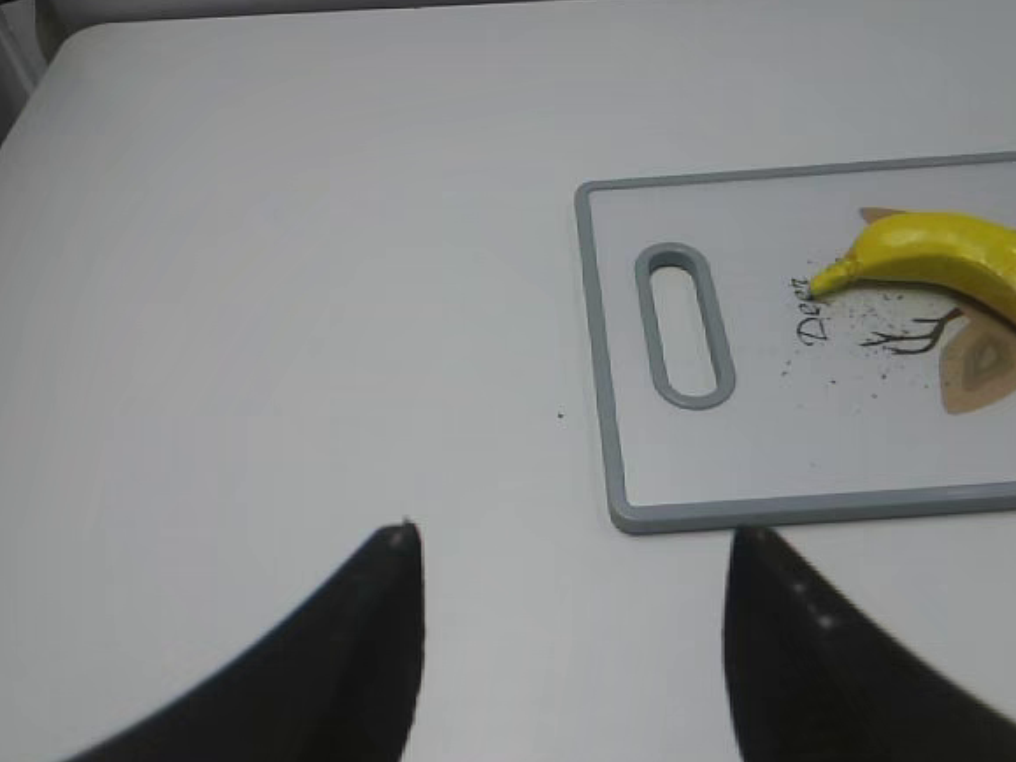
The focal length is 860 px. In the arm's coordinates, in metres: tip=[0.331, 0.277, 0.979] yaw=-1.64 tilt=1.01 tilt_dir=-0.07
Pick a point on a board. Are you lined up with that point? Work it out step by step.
Board: pixel (608, 355)
Where the gripper would land if lowered straight down: below the image
Offset right in the image ~ 0.023 m
Offset up in the image ~ 0.217 m
Image right, in the arm's axes = (cos(yaw), sin(yaw)) = (cos(-1.64), sin(-1.64)) = (-0.069, -0.998)
Image up, in the arm's axes = (-sin(yaw), cos(yaw)) = (0.998, -0.069)
Move = offset right * image right + offset up * image up = 0.023 * (-0.069, -0.998) + 0.217 * (0.998, -0.069) = (0.215, -0.038) m
New position = tip + move = (0.331, 0.277) + (0.215, -0.038) = (0.546, 0.239) m
Length of the move = sqrt(0.215**2 + (-0.038)**2) = 0.218 m
Lined up (within 0.02 m)? 0.218 >= 0.02, so no
